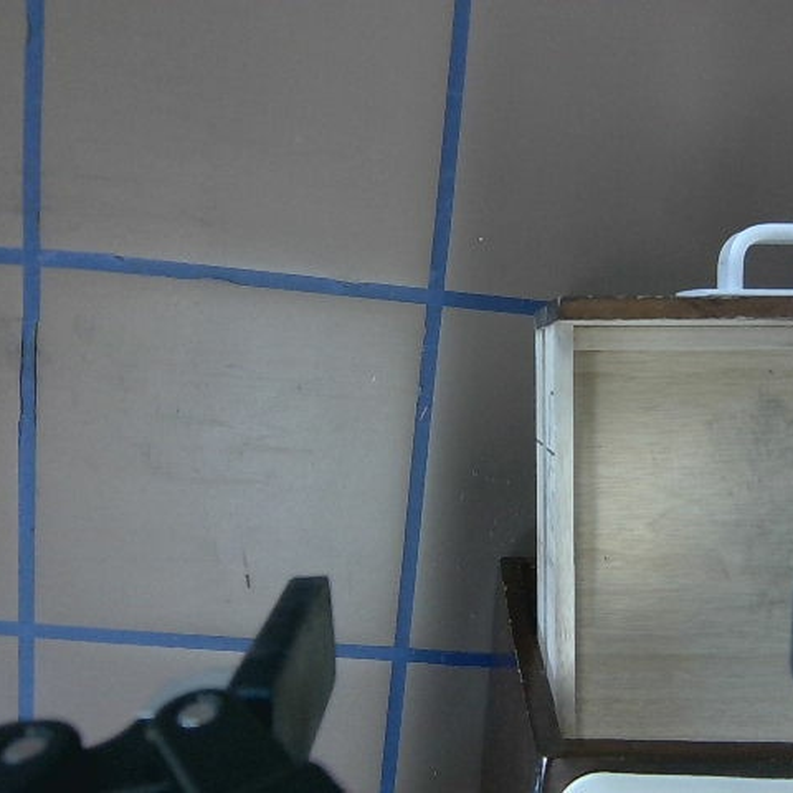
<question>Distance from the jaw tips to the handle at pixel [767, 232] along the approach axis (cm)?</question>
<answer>20.4 centimeters.</answer>
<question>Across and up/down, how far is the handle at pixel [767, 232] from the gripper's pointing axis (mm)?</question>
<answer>Right 99 millimeters, up 71 millimeters.</answer>
